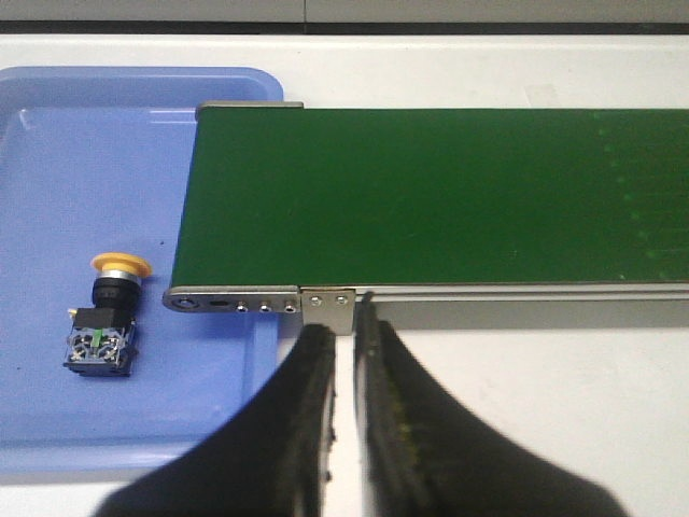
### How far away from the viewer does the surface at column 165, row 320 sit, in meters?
roughly 0.371 m

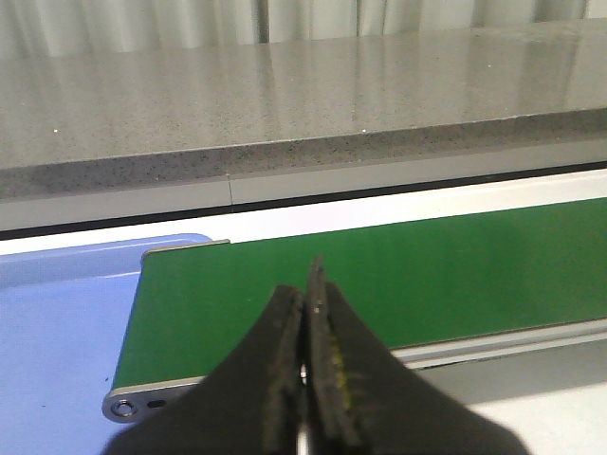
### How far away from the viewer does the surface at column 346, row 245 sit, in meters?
roughly 0.417 m

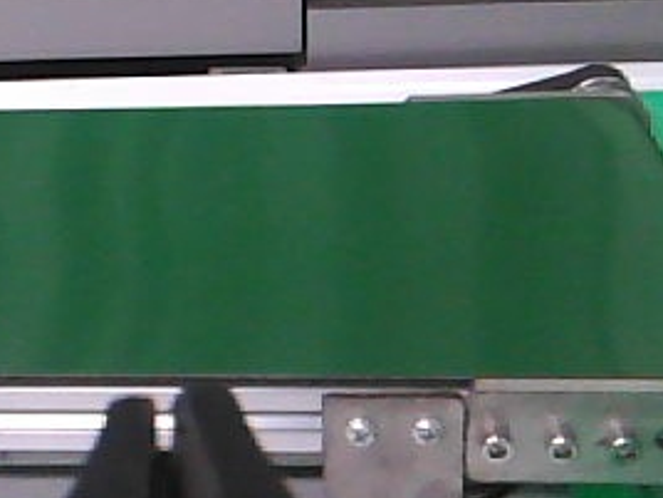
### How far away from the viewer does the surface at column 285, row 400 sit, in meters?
roughly 0.294 m

